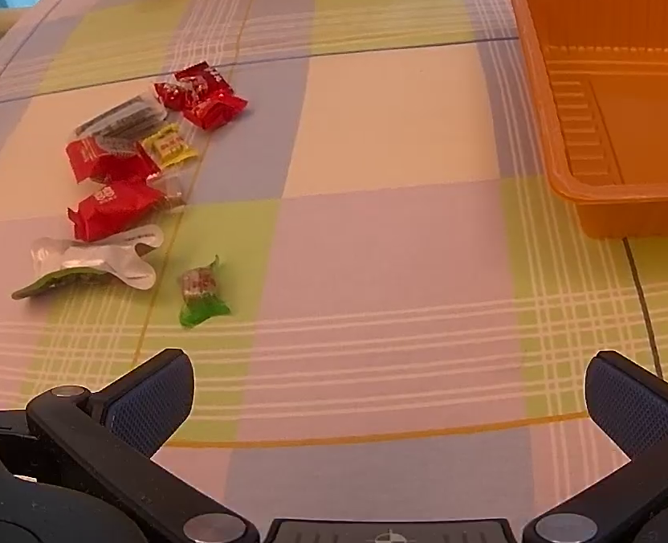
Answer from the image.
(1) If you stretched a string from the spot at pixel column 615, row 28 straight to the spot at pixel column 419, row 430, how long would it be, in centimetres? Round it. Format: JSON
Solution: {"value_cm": 38}
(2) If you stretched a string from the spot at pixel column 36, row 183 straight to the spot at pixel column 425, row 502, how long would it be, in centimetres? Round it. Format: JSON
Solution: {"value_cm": 39}
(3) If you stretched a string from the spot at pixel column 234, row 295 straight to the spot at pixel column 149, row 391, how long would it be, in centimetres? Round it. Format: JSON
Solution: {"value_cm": 26}
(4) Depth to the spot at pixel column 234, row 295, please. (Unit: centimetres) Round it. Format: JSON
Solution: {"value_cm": 36}
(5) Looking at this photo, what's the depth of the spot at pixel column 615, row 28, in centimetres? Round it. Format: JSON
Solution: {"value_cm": 45}
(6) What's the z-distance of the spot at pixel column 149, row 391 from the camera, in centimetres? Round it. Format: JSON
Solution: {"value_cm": 11}
